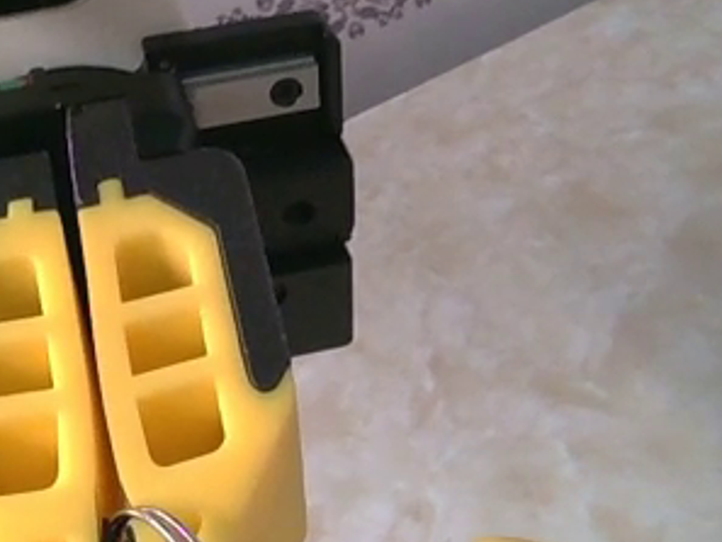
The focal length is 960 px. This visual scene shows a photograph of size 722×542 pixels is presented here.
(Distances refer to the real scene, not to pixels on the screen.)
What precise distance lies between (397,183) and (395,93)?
172 millimetres

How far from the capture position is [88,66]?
0.541 ft

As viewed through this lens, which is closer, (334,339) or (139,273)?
(139,273)

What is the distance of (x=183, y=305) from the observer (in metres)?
0.13

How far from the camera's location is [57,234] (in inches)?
5.28

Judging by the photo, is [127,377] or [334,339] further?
[334,339]

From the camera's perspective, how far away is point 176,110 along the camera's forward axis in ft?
0.49

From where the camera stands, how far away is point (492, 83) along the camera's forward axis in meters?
0.73

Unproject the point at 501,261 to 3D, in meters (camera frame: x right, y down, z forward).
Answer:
(0.081, -0.006, 0.586)

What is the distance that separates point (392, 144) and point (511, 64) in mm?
117

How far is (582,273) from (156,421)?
18.07 inches

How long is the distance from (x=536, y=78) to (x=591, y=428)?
32.5cm

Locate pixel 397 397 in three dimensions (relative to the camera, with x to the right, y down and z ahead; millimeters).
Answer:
(18, 68, 531)

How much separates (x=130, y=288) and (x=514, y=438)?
1.233ft

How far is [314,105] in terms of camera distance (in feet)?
0.57

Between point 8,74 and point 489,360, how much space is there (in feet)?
1.31

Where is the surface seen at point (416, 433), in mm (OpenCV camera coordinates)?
(27, 84, 508)

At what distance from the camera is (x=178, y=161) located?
14.3 cm

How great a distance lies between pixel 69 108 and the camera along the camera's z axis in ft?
0.49

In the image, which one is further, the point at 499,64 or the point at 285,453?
the point at 499,64

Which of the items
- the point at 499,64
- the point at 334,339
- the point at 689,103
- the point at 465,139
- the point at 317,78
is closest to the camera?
the point at 317,78

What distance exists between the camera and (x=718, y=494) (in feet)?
1.43

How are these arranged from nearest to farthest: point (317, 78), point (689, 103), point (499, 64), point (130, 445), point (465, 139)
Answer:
point (130, 445), point (317, 78), point (689, 103), point (465, 139), point (499, 64)
